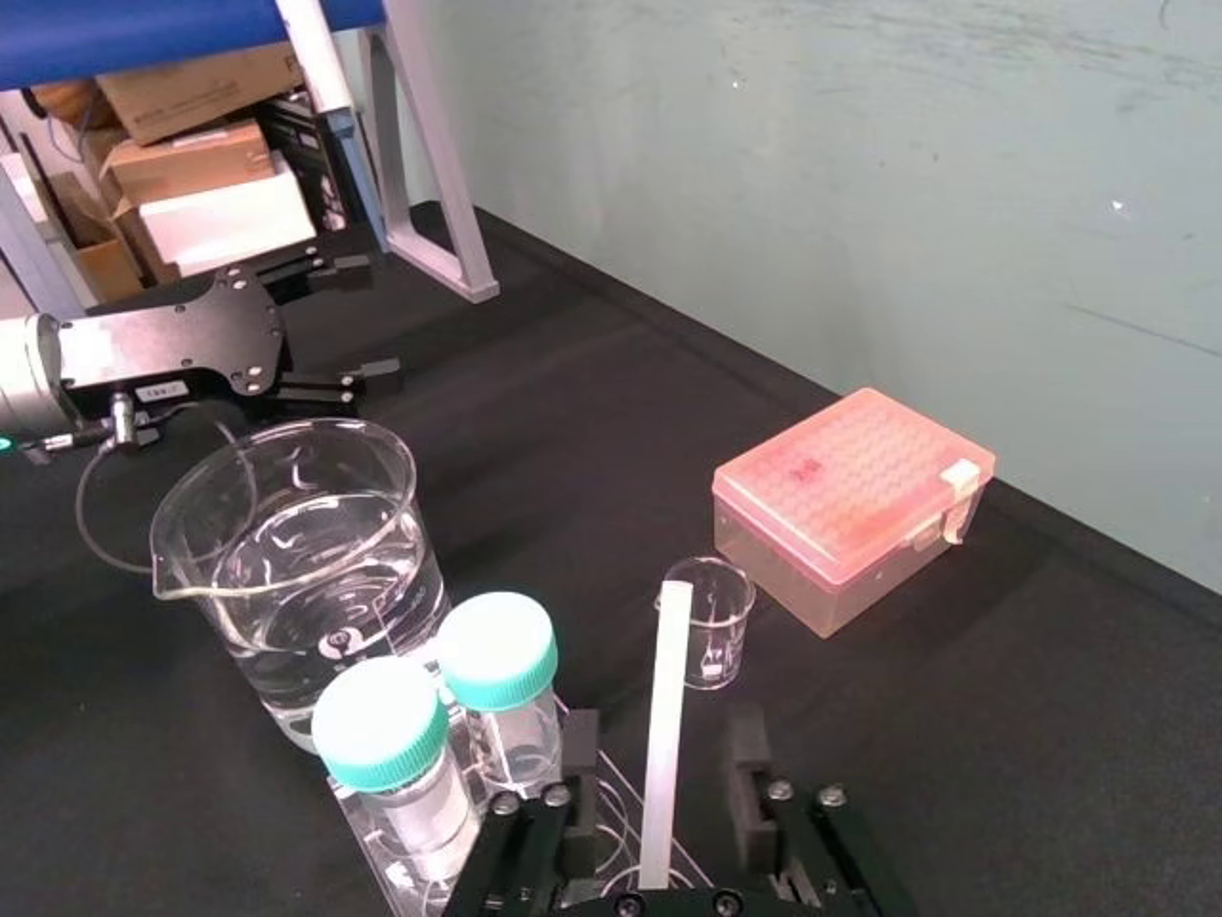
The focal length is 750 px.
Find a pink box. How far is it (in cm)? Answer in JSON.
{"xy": [833, 511], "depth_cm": 34.6}
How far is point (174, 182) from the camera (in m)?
1.52
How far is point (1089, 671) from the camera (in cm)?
33.4
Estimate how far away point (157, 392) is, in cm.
35.5
